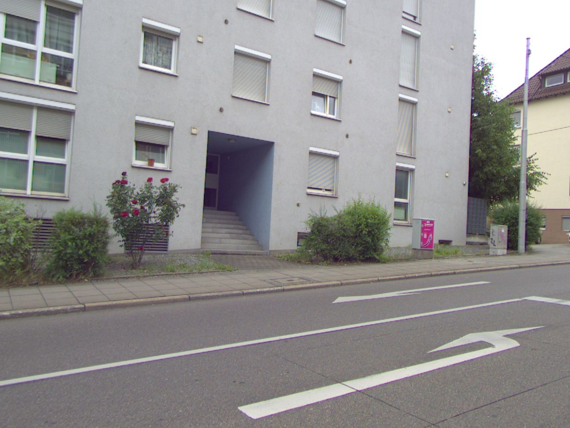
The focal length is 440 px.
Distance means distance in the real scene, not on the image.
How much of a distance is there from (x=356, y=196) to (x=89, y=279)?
10.9 metres

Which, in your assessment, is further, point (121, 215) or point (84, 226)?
point (121, 215)

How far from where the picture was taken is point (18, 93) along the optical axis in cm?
1047

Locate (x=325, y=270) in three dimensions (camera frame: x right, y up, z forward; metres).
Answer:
(1.01, -1.37, 11.49)

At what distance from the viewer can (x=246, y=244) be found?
14857 mm

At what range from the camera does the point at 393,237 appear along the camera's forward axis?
18.5 meters

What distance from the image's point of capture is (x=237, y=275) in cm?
1018

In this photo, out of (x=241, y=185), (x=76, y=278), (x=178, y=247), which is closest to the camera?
(x=76, y=278)

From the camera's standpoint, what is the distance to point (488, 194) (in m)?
23.7

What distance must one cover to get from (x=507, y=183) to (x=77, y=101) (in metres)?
19.6

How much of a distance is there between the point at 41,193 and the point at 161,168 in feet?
10.7

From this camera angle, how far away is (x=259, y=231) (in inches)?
602

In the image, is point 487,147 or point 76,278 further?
point 487,147

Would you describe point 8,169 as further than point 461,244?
No

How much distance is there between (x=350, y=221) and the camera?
44.0 ft

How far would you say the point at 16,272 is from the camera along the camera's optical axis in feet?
27.9

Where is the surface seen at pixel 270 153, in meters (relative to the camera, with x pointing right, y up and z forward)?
(-0.50, 1.97, 14.97)

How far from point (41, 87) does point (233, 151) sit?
24.9 ft

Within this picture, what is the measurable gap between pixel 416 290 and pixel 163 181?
20.2ft

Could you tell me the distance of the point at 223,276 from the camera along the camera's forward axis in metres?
10.00

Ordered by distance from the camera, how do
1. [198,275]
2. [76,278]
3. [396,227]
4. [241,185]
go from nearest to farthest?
[76,278] < [198,275] < [241,185] < [396,227]

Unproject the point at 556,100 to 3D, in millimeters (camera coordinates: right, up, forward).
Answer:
(21451, 8684, 37053)

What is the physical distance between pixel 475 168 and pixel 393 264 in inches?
449
